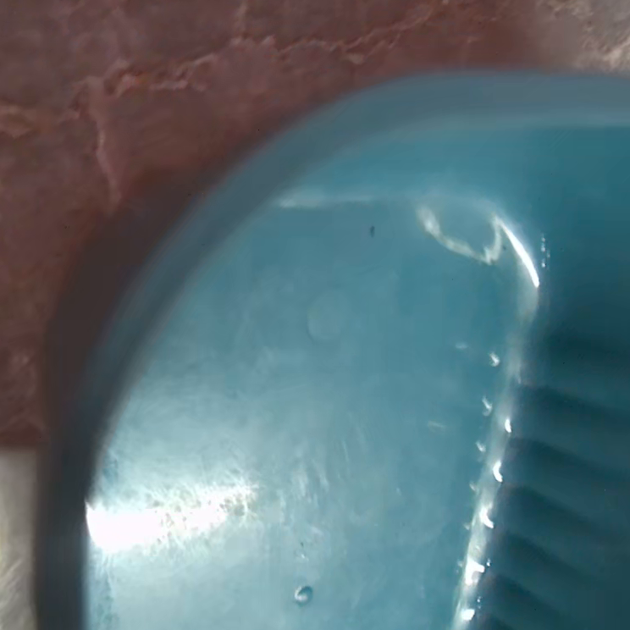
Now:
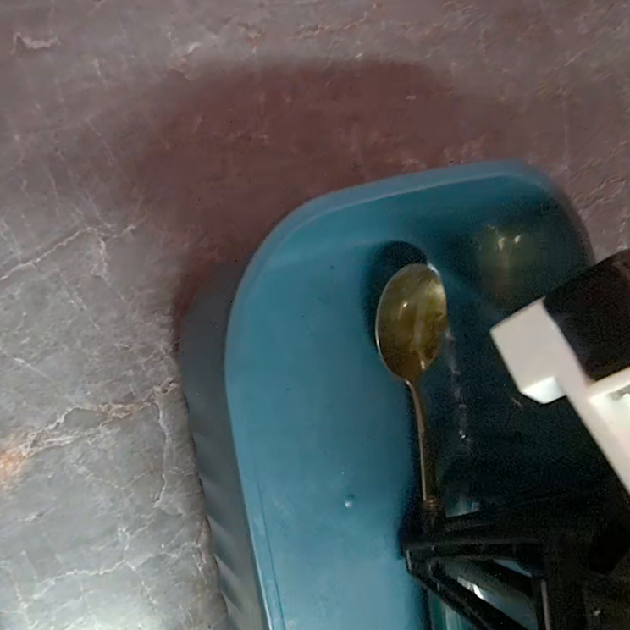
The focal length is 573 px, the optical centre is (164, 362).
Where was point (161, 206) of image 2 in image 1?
out of view
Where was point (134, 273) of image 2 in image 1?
out of view
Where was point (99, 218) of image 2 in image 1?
out of view
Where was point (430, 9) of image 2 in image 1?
out of view
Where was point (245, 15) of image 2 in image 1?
out of view
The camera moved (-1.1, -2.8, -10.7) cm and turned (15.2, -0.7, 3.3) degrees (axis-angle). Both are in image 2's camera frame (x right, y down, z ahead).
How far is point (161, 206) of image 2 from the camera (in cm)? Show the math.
Same point in image 1: out of view, so can't triangulate
Estimated depth ≈ 22.3 cm
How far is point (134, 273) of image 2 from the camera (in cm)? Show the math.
Same point in image 1: out of view, so can't triangulate
Estimated depth ≈ 22.0 cm
